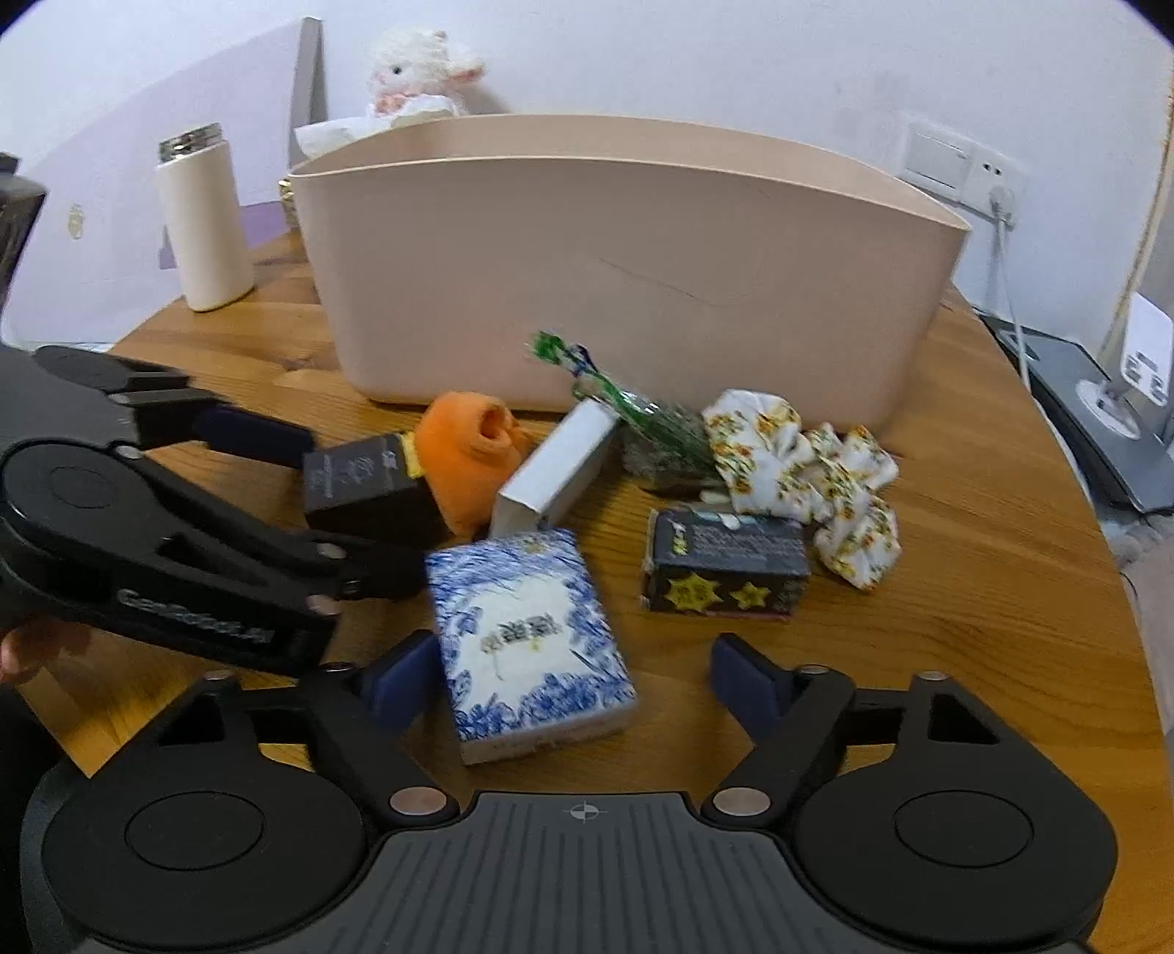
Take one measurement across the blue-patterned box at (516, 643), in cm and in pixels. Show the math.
Real size: about 4.6 cm
Opposite edges: (441, 662), (608, 622)
Size in the image = sqrt((608 - 441)^2 + (662 - 622)^2) = 172 px
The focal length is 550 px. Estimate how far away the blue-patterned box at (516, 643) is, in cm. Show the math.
Depth = focal length * real size / size in the image = 550 * 4.6 / 172 = 14.7 cm
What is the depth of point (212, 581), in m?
0.090
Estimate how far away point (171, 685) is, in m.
0.142
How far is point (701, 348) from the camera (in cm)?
20.2
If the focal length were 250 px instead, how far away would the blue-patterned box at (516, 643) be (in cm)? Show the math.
Depth = focal length * real size / size in the image = 250 * 4.6 / 172 = 6.7 cm
